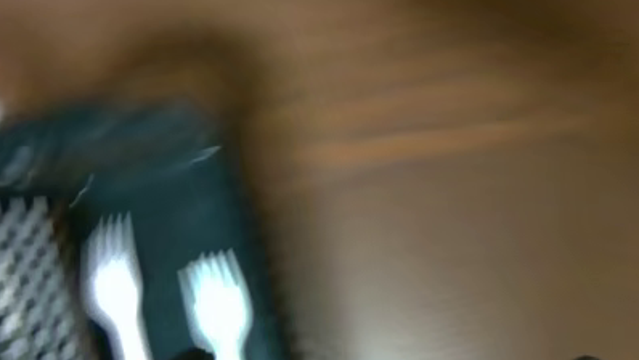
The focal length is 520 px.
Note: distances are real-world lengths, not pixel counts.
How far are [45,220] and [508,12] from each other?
292 mm

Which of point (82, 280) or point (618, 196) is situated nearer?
point (618, 196)

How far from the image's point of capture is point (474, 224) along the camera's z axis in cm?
30.7

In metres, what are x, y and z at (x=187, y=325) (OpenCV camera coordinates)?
(-0.078, 0.087, 0.321)

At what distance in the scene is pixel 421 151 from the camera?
31.2cm

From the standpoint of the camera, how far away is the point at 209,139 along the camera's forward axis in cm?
32.8

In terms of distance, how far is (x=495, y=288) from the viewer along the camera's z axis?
0.996ft

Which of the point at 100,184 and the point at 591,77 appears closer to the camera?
the point at 591,77

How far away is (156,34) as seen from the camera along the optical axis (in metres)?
0.337

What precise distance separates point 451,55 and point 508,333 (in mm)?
173

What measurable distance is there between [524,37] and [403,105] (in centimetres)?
8.4

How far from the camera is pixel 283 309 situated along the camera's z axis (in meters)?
0.320

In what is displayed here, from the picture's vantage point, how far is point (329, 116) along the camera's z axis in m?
0.321

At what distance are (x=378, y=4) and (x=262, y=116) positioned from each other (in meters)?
0.098

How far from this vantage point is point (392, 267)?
0.313 m

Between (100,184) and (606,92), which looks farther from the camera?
(100,184)

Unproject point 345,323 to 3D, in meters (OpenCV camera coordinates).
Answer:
(0.017, 0.088, 0.315)

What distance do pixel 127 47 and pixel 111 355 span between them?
0.187 m

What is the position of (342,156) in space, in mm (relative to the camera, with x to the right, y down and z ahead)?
(15, -14, 319)

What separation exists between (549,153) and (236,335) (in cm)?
21.9

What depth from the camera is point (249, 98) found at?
328 millimetres
